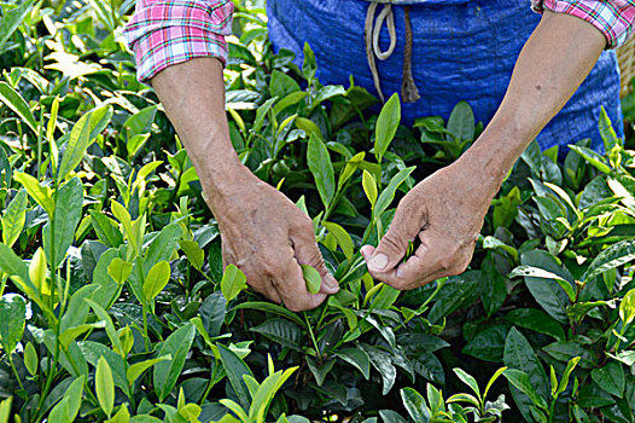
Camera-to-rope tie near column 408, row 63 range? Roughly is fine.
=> roughly 1.3 metres
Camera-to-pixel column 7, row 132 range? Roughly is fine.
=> roughly 1.2 metres
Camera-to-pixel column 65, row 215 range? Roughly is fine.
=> roughly 0.9 metres
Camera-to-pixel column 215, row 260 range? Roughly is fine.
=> roughly 1.1 metres
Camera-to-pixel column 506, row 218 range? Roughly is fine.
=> roughly 1.2 metres
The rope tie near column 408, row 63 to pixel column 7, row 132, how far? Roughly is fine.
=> roughly 0.5 metres
